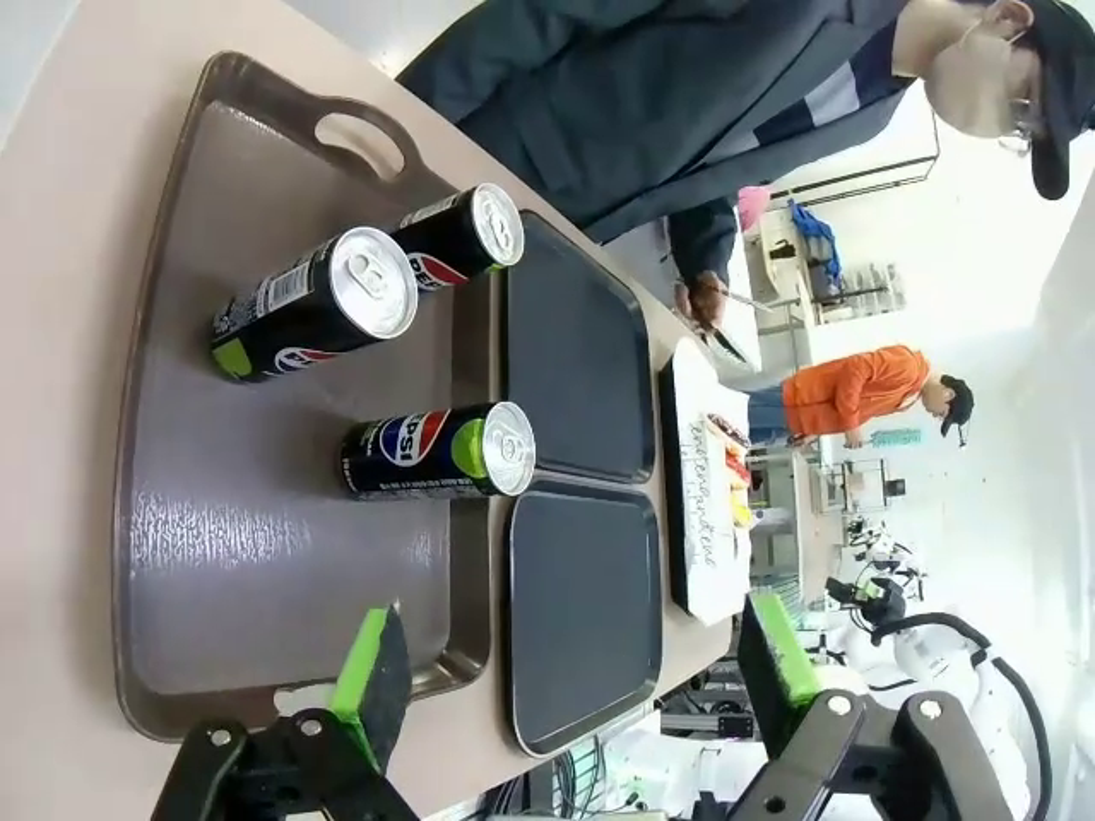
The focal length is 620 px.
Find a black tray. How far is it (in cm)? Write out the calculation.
Pixel: (575, 346)
Opposite edges: (569, 242), (585, 476)
Span in pixels = sqrt((585 - 569)^2 + (476 - 242)^2) = 235 px
True span ≈ 27.0 cm
Depth = focal length * true span / span in pixels = 620 * 27.0 / 235 = 71.2 cm
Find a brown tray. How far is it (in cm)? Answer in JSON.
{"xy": [248, 568], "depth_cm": 31.2}
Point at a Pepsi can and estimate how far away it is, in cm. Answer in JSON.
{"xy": [462, 238], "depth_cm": 34.1}
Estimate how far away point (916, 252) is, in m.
3.881
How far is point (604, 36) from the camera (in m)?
0.590
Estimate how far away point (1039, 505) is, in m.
3.267
